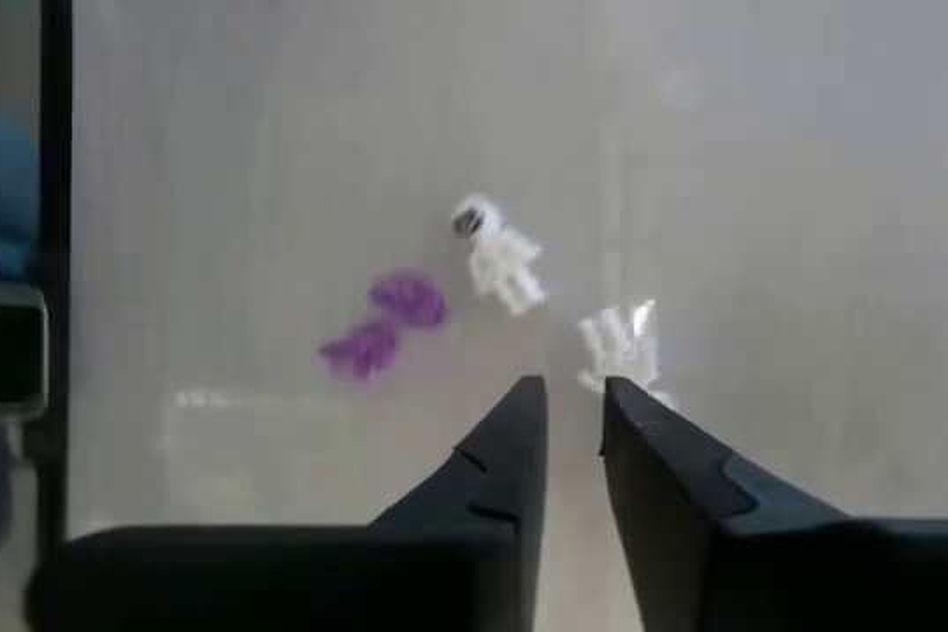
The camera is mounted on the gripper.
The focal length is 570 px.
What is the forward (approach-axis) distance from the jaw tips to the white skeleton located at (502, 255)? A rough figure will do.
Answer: Looks like 2 inches.
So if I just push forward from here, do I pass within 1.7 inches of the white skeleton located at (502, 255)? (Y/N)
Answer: Y
